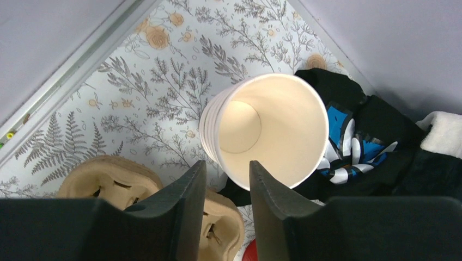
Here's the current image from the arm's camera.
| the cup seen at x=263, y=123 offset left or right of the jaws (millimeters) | right: 38 |
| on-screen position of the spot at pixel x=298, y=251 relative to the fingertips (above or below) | below |
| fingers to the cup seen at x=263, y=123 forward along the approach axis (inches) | 4 |
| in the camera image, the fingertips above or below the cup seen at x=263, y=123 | below |
